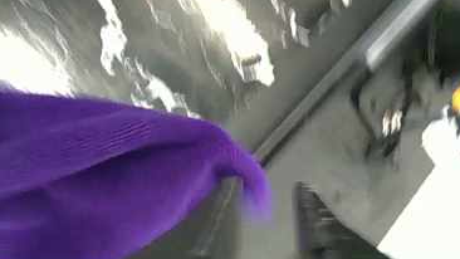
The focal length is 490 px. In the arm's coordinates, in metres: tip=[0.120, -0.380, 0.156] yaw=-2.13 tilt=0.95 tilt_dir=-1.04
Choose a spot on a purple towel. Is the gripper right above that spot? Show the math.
Purple towel: pixel (32, 179)
Going straight down, the gripper lands at: (153, 163)
Error right in the image ≈ -0.051 m
Error up in the image ≈ -0.005 m
Image right, in the arm's axes = (cos(yaw), sin(yaw)) = (cos(-2.13), sin(-2.13)) = (-0.531, -0.848)
Image up, in the arm's axes = (-sin(yaw), cos(yaw)) = (0.848, -0.531)
Move = error right × image right + error up × image up = -0.051 × (-0.531, -0.848) + (-0.005) × (0.848, -0.531) = (0.023, 0.046) m
Target = tip + move = (0.120, -0.380) + (0.023, 0.046) = (0.143, -0.334) m
Distance to move = √(0.023² + 0.046²) = 0.051 m
Lined up (within 0.02 m)? 0.051 ≥ 0.02, so no
